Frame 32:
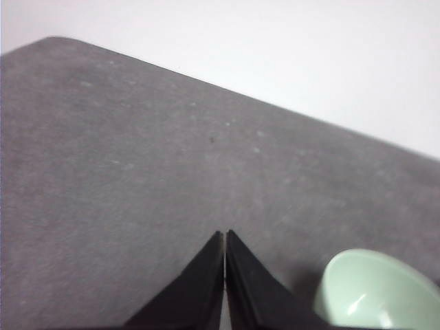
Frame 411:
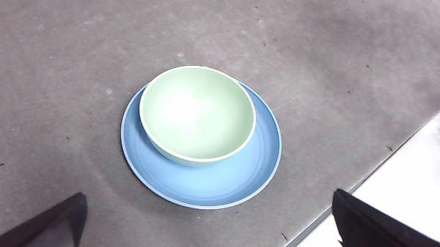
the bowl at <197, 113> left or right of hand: Left.
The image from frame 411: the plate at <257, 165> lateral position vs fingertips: Right 2 inches.
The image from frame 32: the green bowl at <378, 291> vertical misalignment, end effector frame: Down 5 inches.
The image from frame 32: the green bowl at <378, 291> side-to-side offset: Right 5 inches.
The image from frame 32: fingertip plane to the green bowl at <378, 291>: 5 inches.
